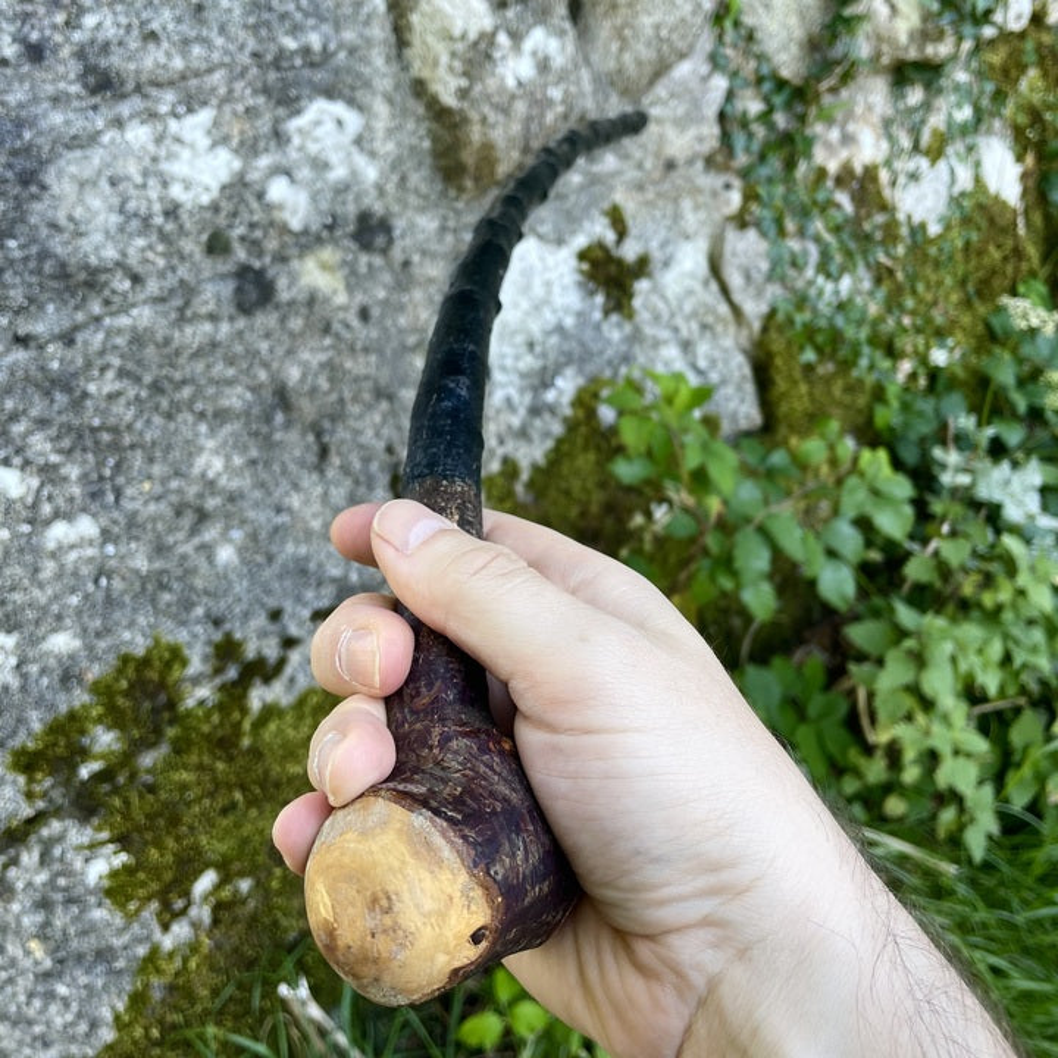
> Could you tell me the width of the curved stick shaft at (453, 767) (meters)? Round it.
~0.03 meters.
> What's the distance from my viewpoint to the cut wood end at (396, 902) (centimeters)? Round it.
~37 centimeters.
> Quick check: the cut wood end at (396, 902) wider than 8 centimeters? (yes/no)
No.
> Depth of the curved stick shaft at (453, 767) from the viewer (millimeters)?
~409 millimeters.
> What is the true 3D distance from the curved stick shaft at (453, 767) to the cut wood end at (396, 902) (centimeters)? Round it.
~5 centimeters.
